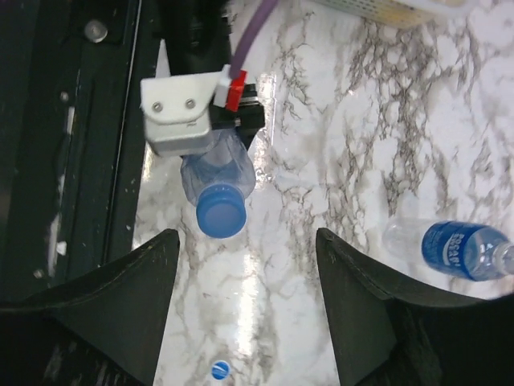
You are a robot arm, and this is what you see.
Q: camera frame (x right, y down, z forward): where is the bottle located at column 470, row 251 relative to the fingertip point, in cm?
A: (22.4, 3.9, 17.2)
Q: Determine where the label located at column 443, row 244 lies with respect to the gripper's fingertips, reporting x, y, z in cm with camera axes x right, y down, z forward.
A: (21.4, 3.7, 20.3)
